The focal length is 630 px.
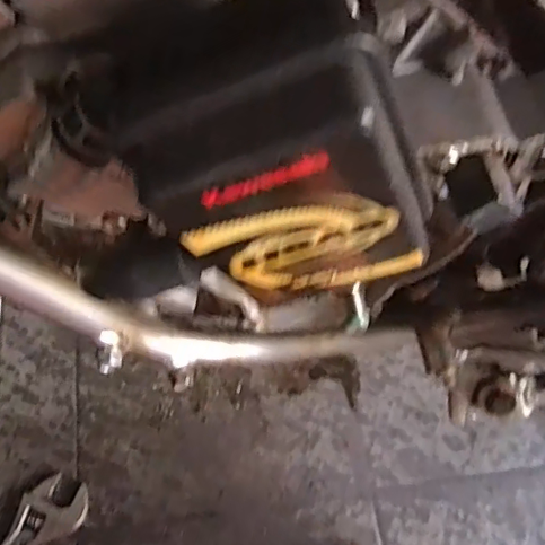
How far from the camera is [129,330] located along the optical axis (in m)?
0.34

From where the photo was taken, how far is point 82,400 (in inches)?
26.98

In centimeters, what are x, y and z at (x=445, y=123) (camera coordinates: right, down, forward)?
(6.6, -5.8, 24.5)

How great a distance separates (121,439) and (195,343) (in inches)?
13.13

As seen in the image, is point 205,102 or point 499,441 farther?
point 499,441

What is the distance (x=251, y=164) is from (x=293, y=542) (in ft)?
1.89

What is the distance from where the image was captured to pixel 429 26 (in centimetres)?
23.3

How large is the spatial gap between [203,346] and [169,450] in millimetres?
321

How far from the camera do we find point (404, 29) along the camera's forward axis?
0.753 feet

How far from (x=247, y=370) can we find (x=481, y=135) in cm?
50.4

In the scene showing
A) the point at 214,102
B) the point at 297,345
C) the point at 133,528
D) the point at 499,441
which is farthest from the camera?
the point at 499,441

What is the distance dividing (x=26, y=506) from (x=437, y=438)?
16.77 inches

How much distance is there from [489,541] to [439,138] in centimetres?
53.0

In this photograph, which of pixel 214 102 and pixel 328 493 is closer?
pixel 214 102

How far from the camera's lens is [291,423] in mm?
689

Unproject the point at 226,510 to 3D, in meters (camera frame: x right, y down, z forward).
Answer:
(-0.048, 0.239, 0.646)

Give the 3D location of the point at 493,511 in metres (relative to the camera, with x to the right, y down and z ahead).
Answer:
(0.220, 0.238, 0.657)

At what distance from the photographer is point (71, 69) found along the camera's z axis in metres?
0.18

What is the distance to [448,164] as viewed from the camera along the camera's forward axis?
0.25 meters

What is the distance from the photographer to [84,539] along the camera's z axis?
2.035ft

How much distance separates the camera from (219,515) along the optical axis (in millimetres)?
643

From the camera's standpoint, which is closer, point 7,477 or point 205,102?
point 205,102

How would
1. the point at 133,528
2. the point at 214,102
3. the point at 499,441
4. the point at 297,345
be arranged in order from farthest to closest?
the point at 499,441, the point at 133,528, the point at 297,345, the point at 214,102
